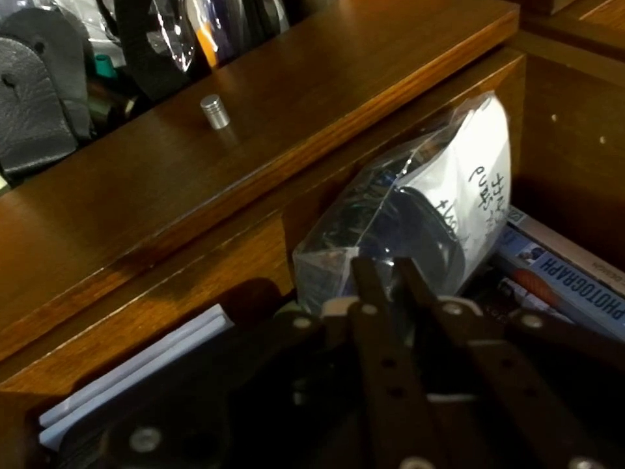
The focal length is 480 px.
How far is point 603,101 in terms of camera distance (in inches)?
10.12

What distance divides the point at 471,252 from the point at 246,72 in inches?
7.42

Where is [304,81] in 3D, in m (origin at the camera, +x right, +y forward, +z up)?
(-0.005, 0.295, 0.094)

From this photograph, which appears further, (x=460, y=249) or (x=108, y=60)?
(x=108, y=60)

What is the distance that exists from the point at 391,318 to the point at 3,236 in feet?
0.844

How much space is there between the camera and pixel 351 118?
261 millimetres

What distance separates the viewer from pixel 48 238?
26.5 cm

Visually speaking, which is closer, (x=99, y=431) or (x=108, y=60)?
(x=99, y=431)

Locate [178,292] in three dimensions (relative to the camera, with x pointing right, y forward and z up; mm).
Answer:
(-71, 253, -31)

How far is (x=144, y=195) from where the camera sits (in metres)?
0.266

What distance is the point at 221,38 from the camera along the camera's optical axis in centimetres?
34.8

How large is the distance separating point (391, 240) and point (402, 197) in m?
0.024

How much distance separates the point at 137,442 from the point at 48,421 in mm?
203

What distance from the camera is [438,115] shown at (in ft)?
0.901

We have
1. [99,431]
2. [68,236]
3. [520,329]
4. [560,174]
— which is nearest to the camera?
[520,329]

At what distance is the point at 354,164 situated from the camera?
264 millimetres

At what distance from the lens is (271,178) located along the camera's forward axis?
0.840 ft
